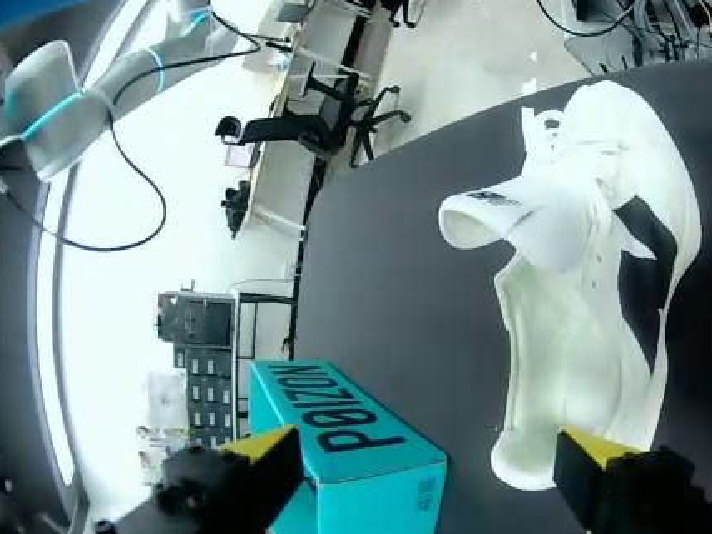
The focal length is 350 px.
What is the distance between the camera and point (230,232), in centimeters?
Depth: 286.7 cm.
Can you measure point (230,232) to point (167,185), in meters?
They're about 0.721 m apart.
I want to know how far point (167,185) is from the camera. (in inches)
103.2 in, roughly.
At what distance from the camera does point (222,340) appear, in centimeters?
Point (222,340) sits about 257.9 cm away.
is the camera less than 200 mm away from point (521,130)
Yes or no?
No
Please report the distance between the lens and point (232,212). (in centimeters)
About 264.7 cm from the camera.
